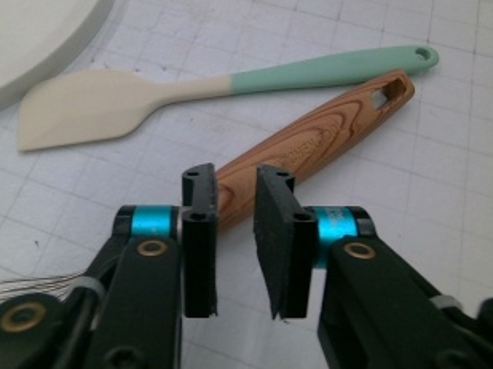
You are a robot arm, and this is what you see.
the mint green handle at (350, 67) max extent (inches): 4
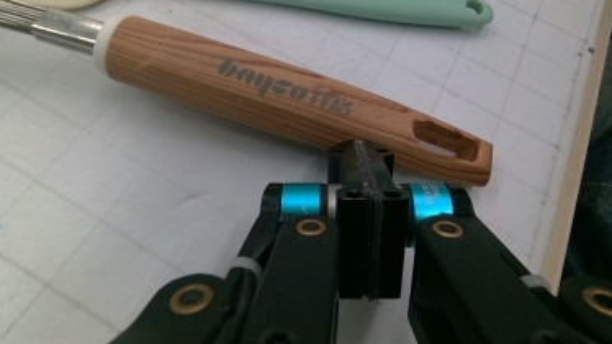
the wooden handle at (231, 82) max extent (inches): 4
